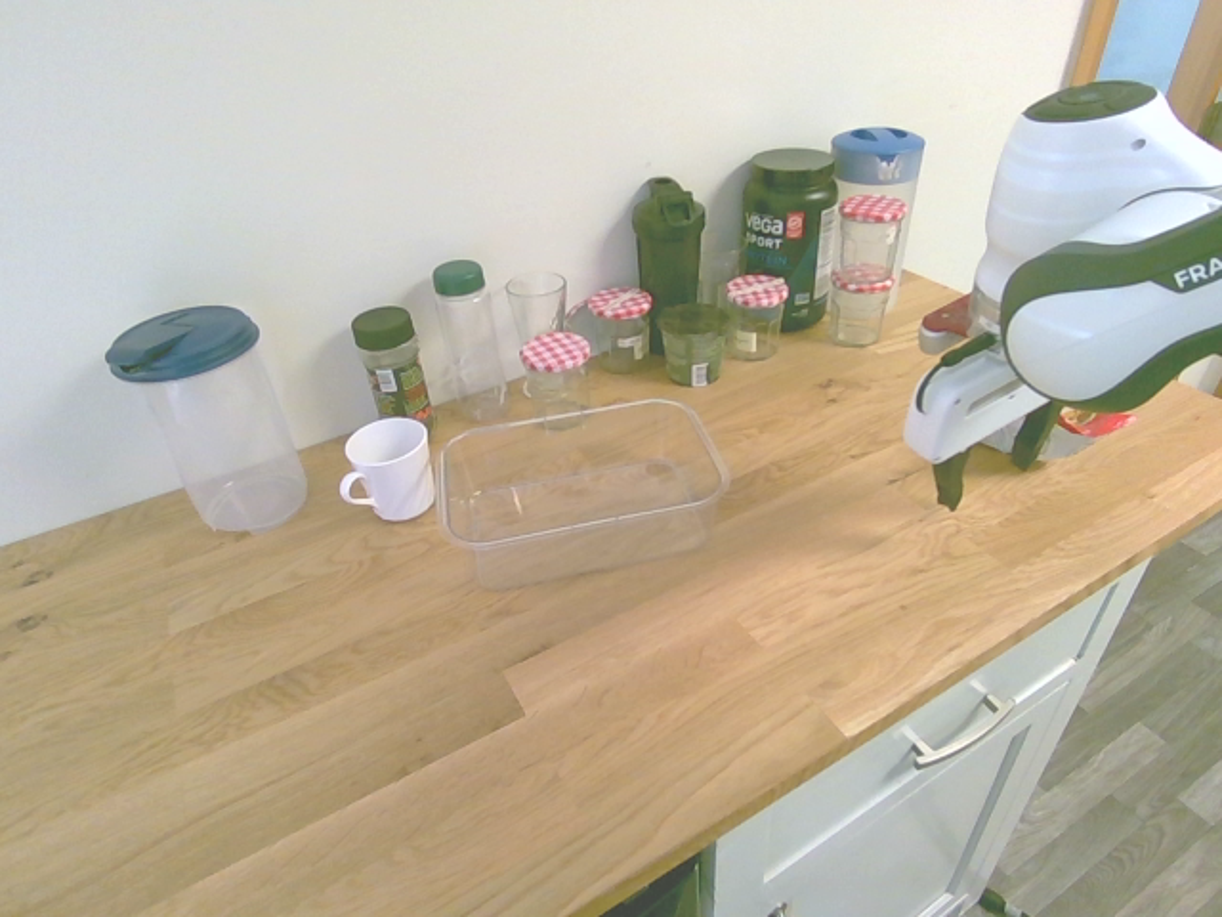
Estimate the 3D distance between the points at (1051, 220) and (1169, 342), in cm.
13.7
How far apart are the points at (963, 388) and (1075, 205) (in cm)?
13.6
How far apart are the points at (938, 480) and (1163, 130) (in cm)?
30.6
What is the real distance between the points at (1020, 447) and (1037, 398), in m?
0.098
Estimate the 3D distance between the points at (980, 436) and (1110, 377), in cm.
20.3
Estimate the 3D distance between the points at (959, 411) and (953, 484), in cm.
9.8
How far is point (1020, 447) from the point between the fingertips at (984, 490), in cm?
4.9
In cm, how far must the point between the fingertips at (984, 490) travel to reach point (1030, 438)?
5.9
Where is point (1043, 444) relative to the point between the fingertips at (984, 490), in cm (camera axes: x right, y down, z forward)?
3.9, -4.1, -2.6
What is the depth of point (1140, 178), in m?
0.429
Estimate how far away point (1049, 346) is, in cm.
39.9
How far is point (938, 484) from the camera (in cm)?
64.9
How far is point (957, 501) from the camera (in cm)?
64.5
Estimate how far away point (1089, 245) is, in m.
0.377
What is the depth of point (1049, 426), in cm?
64.0
